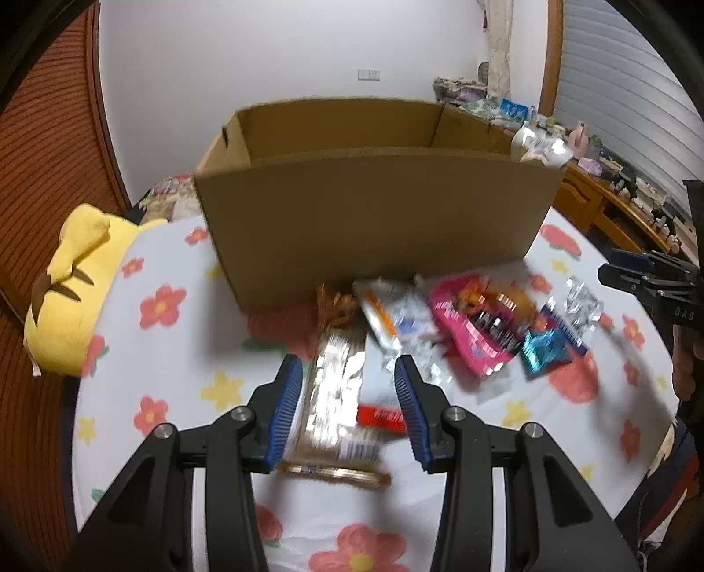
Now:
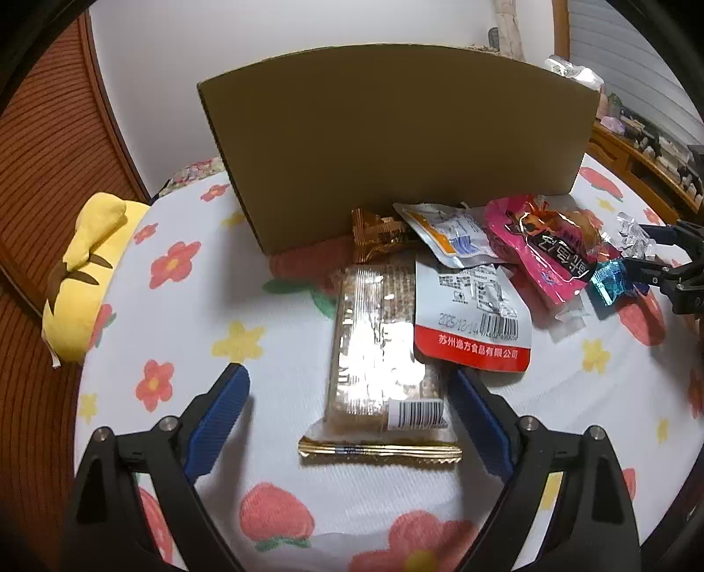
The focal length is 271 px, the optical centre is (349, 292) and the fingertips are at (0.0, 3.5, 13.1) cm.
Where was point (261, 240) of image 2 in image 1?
[240, 301]
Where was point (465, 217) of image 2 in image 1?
[414, 295]
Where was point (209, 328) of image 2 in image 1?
[197, 375]
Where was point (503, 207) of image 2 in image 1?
[448, 287]
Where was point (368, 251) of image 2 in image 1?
[328, 324]
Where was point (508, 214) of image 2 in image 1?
[452, 293]
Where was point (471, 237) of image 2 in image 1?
[415, 316]
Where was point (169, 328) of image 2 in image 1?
[161, 369]
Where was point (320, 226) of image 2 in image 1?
[290, 297]
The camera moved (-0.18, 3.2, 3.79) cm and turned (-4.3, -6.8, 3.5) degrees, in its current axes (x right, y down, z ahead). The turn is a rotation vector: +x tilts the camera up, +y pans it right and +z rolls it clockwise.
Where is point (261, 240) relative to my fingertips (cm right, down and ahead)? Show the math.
In image 1: (240, 301)
Lens distortion: too large to triangulate
Depth ~ 16.8 cm
Right of the camera ~ -5.8 cm
Down from the camera ~ -3.3 cm
From the fingertips = (right, down, depth) - fingertips = (-5.8, -3.3, 16.8) - (0.0, 3.5, 13.1) = (-5.8, -6.8, 3.7) cm
Would the fingertips close on that exact spot? no
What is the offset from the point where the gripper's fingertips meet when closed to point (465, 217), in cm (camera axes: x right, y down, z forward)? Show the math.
In image 1: (414, 295)
Lens distortion: too large to triangulate
Depth ~ 15.5 cm
Right of the camera ~ 7.3 cm
Down from the camera ~ -4.7 cm
From the fingertips = (right, down, depth) - fingertips = (7.3, -4.7, 15.5) - (0.0, 3.5, 13.1) = (7.3, -8.2, 2.4) cm
Would the fingertips close on that exact spot? no
